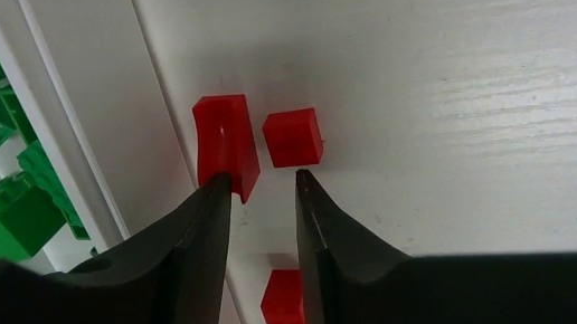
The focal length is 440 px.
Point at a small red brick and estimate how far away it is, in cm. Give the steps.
Position in the image: (292, 133)
Edge pixels: (266, 143), (320, 135)
Span in the image = √((320 - 266)² + (143 - 135)²) = 55 px
True span ≈ 1.8 cm
Distance from the camera = focal length × true span / span in the image = 440 × 1.8 / 55 = 14.4 cm
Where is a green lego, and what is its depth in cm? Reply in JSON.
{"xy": [11, 225], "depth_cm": 14.8}
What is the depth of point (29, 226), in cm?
15.3
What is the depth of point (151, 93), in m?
0.15
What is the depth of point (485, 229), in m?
0.15
